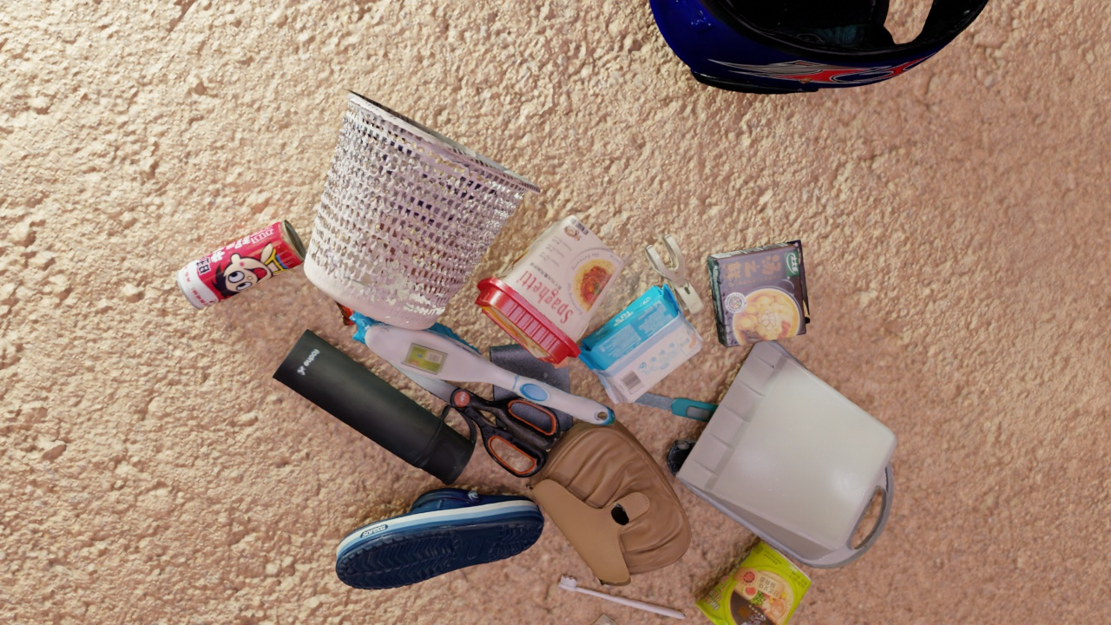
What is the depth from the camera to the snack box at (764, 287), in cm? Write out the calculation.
Edge pixels: (753, 248), (766, 340)
Physical span parallel to the image plane ≈ 11.7 cm
Apparent span = √((766 − 753)² + (340 − 248)²) = 93 px
Focal length ≈ 800 px
Distance from the camera = focal length × physical span / apparent span = 800 × 11.7 / 93 = 100.6 cm
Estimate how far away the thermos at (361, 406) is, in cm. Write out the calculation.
Edge pixels: (288, 355), (468, 461)
Physical span parallel to the image plane ≈ 24.9 cm
Apparent span = √((468 − 288)² + (461 − 355)²) = 209 px
Distance from the camera = focal length × physical span / apparent span = 800 × 24.9 / 209 = 95.3 cm
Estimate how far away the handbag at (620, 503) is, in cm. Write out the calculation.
Edge pixels: (564, 434), (670, 565)
Physical span parallel to the image plane ≈ 20.7 cm
Apparent span = √((670 − 564)² + (565 − 434)²) = 169 px
Distance from the camera = focal length × physical span / apparent span = 800 × 20.7 / 169 = 98.0 cm
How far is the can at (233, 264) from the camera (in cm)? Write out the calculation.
Edge pixels: (182, 292), (300, 238)
Physical span parallel to the image plane ≈ 14.6 cm
Apparent span = √((300 − 182)² + (292 − 238)²) = 130 px
Distance from the camera = focal length × physical span / apparent span = 800 × 14.6 / 130 = 89.8 cm
